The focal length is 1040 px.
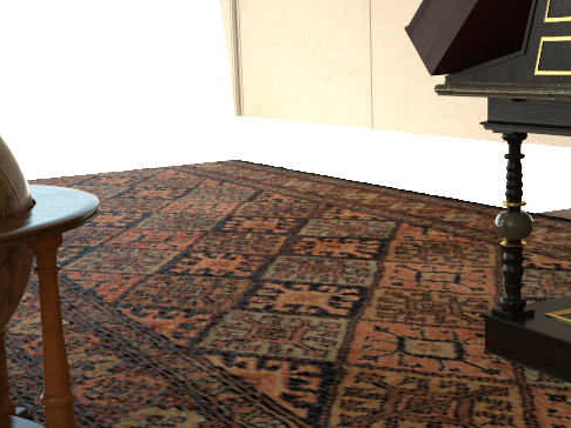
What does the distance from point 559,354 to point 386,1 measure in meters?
11.8

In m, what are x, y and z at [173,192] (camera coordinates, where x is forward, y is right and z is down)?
(9.94, -1.07, -0.21)

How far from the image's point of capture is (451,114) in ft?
47.0

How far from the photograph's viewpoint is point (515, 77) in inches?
160

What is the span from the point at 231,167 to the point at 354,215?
12.3 feet

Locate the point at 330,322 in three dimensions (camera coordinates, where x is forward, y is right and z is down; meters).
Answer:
(5.15, 0.22, 0.54)

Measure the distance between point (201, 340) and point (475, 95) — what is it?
1.71 m

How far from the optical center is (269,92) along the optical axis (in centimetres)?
1914

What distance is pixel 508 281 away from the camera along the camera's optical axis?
4478mm

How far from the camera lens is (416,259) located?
21.5ft

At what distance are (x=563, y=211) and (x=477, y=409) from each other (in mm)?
4647

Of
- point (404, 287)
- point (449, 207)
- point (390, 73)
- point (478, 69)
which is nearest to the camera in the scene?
point (478, 69)

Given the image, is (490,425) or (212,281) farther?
(212,281)

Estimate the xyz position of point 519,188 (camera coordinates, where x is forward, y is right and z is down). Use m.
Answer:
(4.41, 0.97, -0.10)

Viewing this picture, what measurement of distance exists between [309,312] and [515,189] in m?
1.40

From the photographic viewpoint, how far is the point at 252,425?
3787mm

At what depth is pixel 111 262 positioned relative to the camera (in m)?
6.76

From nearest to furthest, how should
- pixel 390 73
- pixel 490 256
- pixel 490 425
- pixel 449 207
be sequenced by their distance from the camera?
pixel 490 425 < pixel 490 256 < pixel 449 207 < pixel 390 73

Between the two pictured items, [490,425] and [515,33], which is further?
[515,33]

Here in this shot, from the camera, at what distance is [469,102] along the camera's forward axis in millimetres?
13969

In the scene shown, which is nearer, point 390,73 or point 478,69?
point 478,69

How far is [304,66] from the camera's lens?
58.7 ft

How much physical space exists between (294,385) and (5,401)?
1.25m
